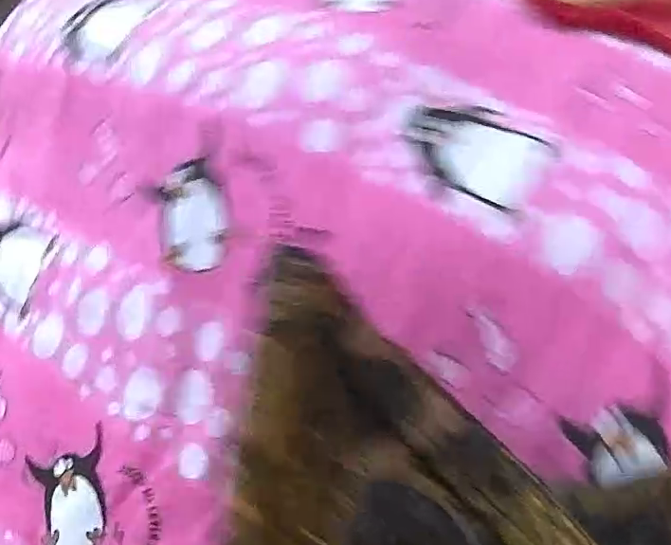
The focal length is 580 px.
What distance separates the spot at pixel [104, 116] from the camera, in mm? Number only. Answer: 249
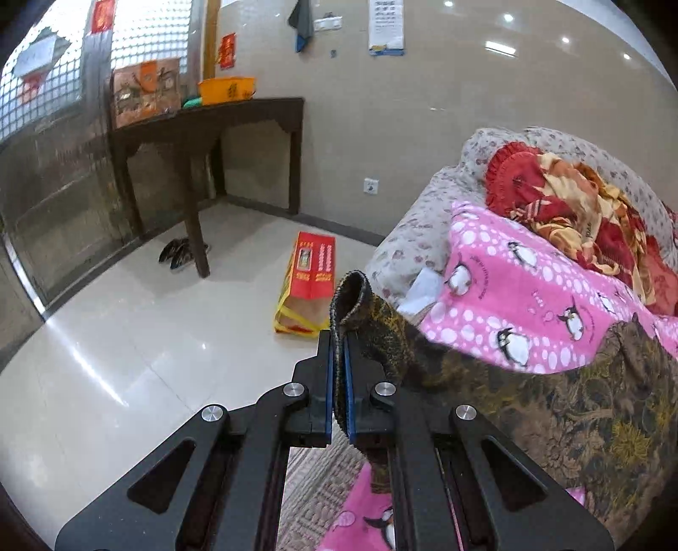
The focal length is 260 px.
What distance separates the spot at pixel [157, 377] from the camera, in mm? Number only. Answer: 756
